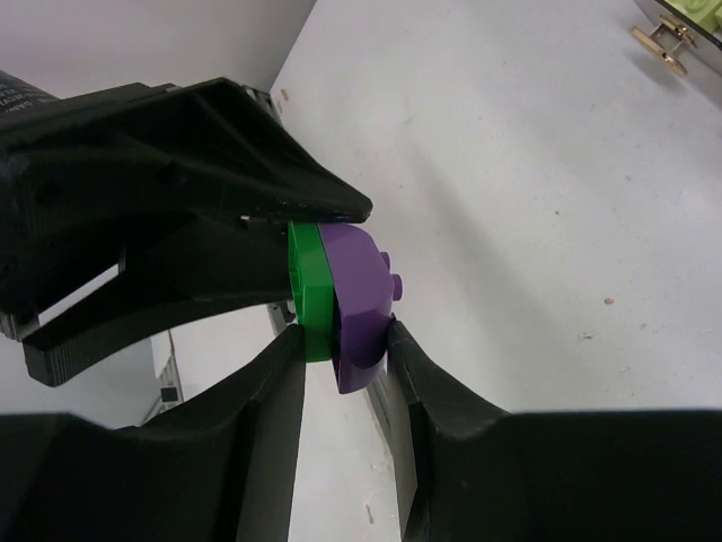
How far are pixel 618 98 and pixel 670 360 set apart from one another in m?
0.17

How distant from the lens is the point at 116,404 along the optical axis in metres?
0.95

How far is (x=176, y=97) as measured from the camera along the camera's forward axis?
0.15 m

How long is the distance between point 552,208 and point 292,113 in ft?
1.35

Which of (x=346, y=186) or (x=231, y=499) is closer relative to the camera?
(x=231, y=499)

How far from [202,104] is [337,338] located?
10.0cm

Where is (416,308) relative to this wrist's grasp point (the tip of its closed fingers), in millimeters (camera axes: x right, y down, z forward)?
(54, 12, 259)

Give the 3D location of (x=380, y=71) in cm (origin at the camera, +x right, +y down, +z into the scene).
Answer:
(1.9, -21.6, 47.4)

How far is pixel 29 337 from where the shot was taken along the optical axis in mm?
147

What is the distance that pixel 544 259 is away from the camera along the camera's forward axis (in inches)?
12.53

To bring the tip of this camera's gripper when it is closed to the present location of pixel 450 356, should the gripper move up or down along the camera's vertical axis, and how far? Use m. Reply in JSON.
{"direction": "down", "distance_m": 0.050}

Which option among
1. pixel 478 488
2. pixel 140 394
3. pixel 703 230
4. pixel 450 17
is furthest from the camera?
pixel 140 394

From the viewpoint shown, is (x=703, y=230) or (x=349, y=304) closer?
(x=349, y=304)

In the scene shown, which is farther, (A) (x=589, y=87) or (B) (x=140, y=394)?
(B) (x=140, y=394)

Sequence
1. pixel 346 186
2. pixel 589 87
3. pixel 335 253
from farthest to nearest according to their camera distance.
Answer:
pixel 589 87 > pixel 346 186 > pixel 335 253

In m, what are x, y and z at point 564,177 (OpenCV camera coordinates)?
(0.141, -0.068, 0.311)

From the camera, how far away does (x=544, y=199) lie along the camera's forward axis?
322mm

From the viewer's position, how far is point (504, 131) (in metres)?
0.35

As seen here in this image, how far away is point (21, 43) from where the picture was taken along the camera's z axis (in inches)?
22.44

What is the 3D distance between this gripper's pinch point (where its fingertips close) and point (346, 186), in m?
0.06

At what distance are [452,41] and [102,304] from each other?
0.37 m

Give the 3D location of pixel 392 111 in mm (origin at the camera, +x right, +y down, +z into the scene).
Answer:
(30, -166, 454)

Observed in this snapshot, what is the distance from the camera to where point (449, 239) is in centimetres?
38.6

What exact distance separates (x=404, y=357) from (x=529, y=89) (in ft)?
1.00

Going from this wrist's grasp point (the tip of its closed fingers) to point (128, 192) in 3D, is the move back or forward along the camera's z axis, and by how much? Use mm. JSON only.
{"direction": "back", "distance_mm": 18}

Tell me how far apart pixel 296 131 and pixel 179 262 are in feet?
1.49

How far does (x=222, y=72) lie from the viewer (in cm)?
70.3
